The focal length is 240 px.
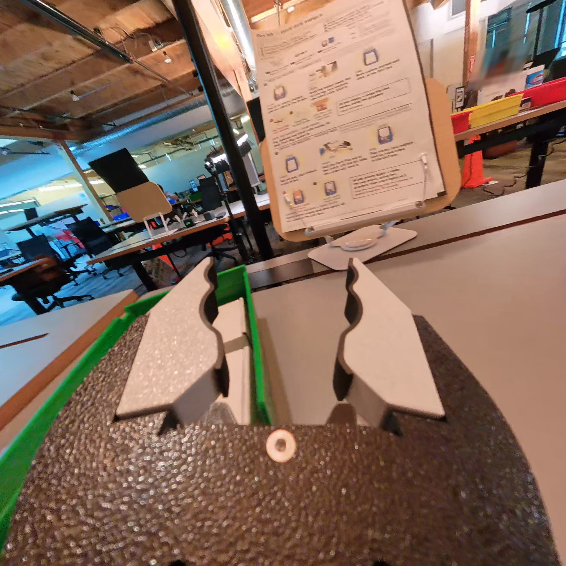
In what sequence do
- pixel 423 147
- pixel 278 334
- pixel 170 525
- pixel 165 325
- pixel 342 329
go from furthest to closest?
pixel 423 147
pixel 278 334
pixel 342 329
pixel 165 325
pixel 170 525

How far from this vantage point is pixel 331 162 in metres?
0.457

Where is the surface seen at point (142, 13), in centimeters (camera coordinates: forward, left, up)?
(364.9, 216.3, 413.8)

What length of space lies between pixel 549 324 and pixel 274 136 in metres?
0.514

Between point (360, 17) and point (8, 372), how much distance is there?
988 mm

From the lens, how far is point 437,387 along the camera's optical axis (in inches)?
2.58

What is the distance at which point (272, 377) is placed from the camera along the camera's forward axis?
308 millimetres

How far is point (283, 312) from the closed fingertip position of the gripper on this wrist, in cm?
28.5

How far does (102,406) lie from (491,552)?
0.083m

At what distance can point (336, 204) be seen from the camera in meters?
0.456

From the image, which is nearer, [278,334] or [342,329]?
[342,329]

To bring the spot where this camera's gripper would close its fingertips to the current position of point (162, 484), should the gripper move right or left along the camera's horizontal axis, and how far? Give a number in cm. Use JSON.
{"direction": "left", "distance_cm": 2.3}

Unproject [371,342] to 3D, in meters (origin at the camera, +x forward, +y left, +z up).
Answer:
(0.079, -0.029, -0.020)

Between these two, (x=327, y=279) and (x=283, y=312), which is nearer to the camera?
(x=283, y=312)

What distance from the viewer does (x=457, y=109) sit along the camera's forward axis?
11.642 ft

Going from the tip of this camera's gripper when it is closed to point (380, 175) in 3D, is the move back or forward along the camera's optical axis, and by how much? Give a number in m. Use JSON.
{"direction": "forward", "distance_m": 0.283}

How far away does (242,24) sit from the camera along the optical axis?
10.704ft

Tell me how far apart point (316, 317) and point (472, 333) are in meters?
0.202

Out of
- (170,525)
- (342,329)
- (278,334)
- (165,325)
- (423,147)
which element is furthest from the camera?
(423,147)

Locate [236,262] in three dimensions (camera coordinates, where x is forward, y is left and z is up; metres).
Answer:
(2.866, 0.564, 0.251)

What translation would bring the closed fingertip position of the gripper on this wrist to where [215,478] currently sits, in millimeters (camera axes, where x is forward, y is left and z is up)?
(-107, 13, -52)

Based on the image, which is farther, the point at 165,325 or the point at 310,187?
the point at 310,187

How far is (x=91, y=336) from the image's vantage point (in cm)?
55.4

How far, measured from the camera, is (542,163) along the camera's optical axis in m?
1.746

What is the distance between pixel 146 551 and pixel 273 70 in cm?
66.0

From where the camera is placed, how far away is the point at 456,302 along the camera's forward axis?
329 millimetres

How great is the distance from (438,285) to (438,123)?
287mm
